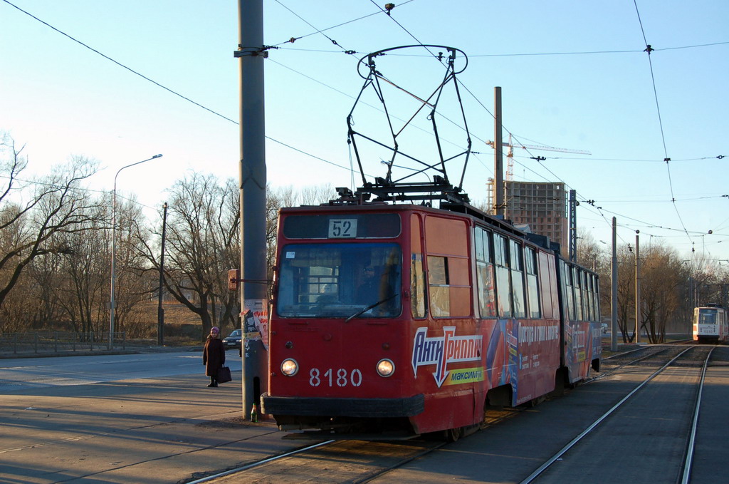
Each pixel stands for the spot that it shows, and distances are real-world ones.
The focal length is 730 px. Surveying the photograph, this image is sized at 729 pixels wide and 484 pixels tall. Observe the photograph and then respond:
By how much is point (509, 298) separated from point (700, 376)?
14.7 metres

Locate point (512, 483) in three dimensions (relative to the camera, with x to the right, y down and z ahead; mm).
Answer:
(1527, 2482, 7496)

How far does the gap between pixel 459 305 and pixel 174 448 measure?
4.14m

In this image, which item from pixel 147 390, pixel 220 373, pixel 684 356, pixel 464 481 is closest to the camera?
pixel 464 481

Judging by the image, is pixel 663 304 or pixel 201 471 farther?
pixel 663 304

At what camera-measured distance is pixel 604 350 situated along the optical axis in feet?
137

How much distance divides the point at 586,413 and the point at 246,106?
8326 mm

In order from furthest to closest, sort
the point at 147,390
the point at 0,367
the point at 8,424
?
the point at 0,367, the point at 147,390, the point at 8,424

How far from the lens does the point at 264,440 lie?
10031 millimetres

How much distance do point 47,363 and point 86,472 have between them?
75.9ft

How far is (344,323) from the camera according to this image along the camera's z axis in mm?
8414

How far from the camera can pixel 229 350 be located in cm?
4347

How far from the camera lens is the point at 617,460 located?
882cm

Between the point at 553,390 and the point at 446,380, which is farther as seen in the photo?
the point at 553,390

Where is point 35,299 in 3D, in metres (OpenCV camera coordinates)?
(-26.32, 4.55, 58.25)

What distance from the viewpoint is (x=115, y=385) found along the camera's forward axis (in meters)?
18.8

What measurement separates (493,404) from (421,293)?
10.3ft

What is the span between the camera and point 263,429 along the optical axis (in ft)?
36.2

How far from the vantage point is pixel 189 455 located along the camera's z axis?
8984 mm

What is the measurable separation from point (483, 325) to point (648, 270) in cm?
6846

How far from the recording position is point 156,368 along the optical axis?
26078mm

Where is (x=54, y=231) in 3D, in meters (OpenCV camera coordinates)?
(-19.41, -0.67, 45.62)

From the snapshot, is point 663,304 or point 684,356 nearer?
point 684,356
